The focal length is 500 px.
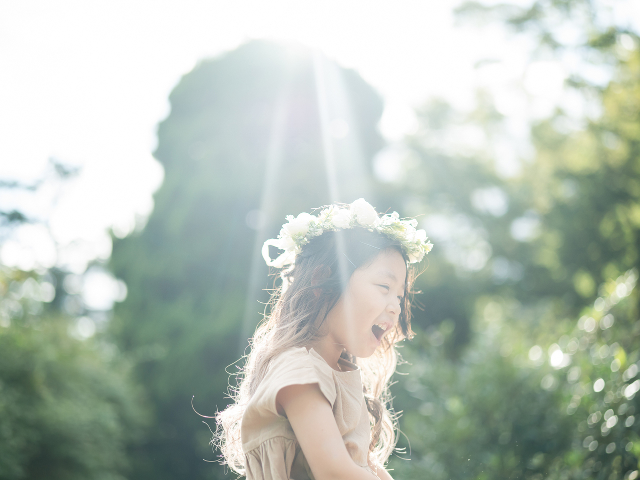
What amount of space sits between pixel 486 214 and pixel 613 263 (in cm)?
454

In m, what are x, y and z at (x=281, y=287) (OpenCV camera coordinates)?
(-0.16, 0.20, 2.09)

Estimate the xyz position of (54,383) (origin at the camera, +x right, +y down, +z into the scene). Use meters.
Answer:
(-4.88, 2.63, 9.35)

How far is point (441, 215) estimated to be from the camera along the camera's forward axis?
1775cm

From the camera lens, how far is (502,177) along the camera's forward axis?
1741 centimetres

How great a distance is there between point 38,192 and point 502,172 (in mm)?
16743

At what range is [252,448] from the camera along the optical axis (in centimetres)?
150

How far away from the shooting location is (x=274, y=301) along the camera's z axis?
2.14 metres

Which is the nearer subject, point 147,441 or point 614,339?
point 614,339

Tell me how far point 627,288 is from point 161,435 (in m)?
11.4

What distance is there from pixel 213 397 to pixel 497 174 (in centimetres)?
1187

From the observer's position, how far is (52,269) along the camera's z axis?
19.4m

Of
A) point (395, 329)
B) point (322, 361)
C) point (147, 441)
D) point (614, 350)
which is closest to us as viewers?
point (322, 361)

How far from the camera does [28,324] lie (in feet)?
31.9

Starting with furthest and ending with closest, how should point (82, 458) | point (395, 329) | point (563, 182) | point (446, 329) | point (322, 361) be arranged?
1. point (563, 182)
2. point (82, 458)
3. point (446, 329)
4. point (395, 329)
5. point (322, 361)

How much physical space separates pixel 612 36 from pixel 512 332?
7.61 meters

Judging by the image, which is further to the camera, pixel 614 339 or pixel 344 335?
pixel 614 339

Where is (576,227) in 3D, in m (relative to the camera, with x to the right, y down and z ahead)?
(7.30, -0.34, 14.18)

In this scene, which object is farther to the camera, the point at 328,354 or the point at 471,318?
the point at 471,318

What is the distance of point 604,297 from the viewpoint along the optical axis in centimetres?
484

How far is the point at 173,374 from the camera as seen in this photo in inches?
479

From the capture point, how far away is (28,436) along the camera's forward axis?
7.79 meters

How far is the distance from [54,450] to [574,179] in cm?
1367
